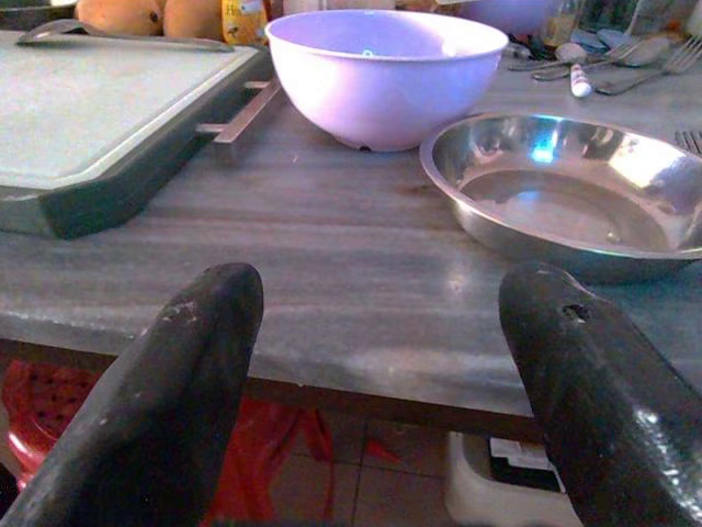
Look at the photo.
From where this photo was taken, how far away is point (x=387, y=73)? Roughly is fine. Don't use digits. Answer: Twenty-two centimetres.
Quick one: depth of point (x=545, y=182)? Roughly is fine. Don't use digits. Answer: Twenty-four centimetres.
please estimate depth for point (x=546, y=211)
Roughly is fine. Don't use digits. Answer: Twenty-two centimetres.
Point (x=485, y=419) and point (x=189, y=156): how much farther off is the second one? Roughly is fine. Don't use digits. Answer: Eleven centimetres.
need distance point (x=517, y=483) to point (x=189, y=156)
Roughly is fine. Don't use digits. Answer: Sixty-one centimetres.
Of point (x=607, y=240) and point (x=517, y=483), which lies nearer to the camera? Answer: Point (x=607, y=240).
how far is point (x=387, y=73) from point (x=545, y=182) in real life
Roughly is fine. Don't use digits. Answer: Ten centimetres.
